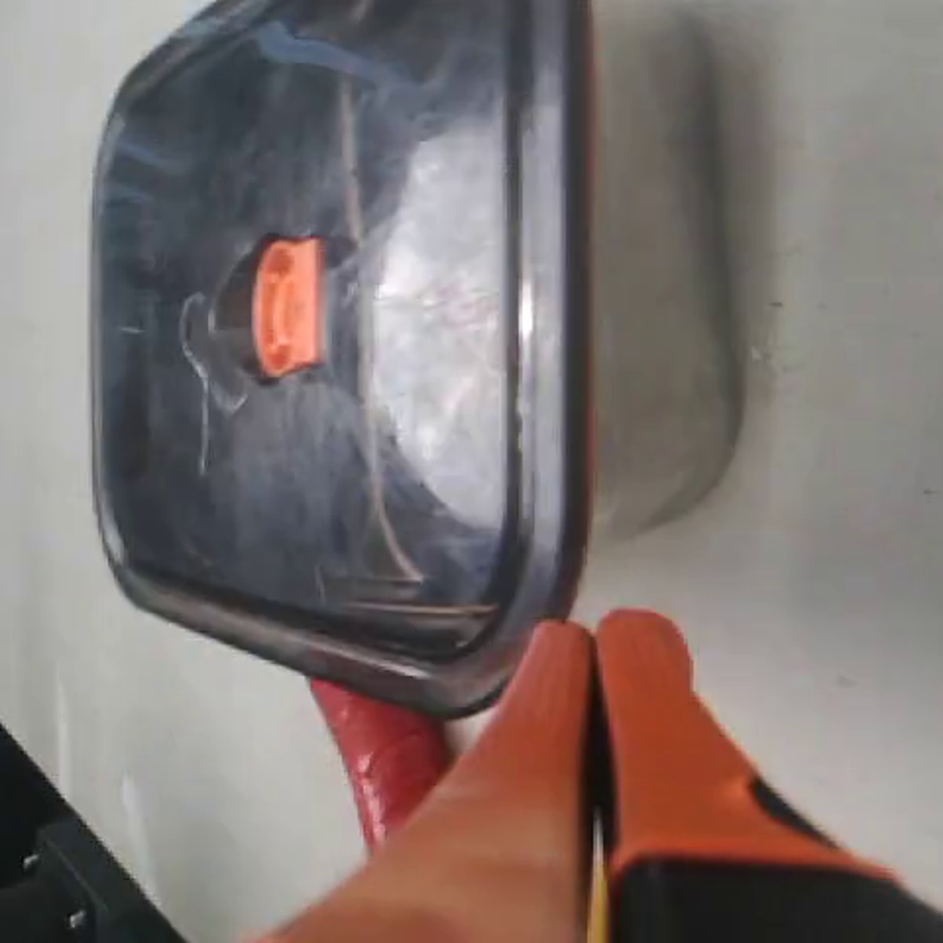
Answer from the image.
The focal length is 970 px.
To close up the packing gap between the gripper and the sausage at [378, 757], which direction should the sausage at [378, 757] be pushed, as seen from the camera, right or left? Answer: Right
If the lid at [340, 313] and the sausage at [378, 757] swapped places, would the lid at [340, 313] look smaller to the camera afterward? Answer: Yes
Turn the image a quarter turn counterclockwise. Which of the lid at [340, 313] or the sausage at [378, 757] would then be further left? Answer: The lid
